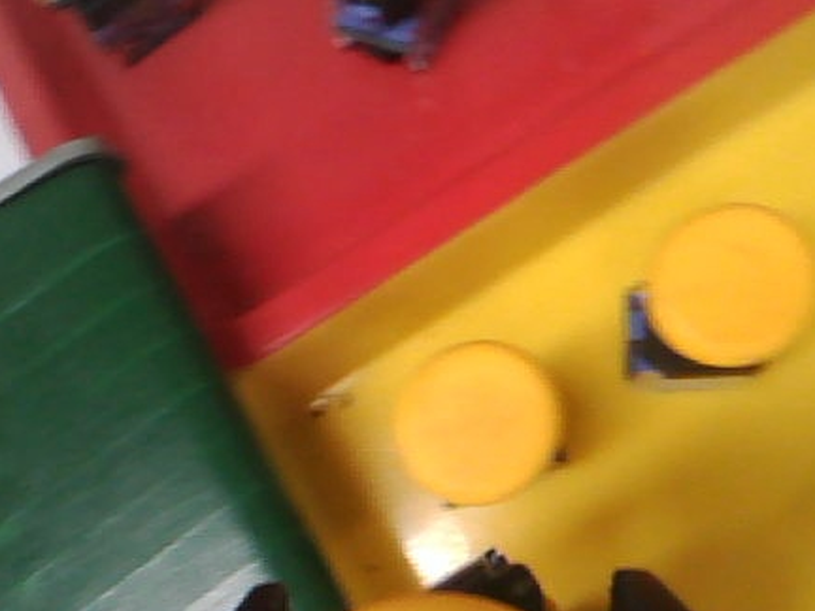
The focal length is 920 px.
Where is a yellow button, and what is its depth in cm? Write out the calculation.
Position in the image: (480, 408)
Edges: (418, 482), (537, 363)
Size in pixels = sqrt((537 - 418)**2 + (482 - 363)**2) = 168 px
Actual size ~ 3.7 cm
Depth = focal length * actual size / size in pixels = 920 * 3.7 / 168 = 20.3 cm
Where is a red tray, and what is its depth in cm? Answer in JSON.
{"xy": [300, 168], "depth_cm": 29.6}
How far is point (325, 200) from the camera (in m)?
0.293
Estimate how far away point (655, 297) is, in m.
0.210
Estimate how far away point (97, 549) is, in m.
0.217
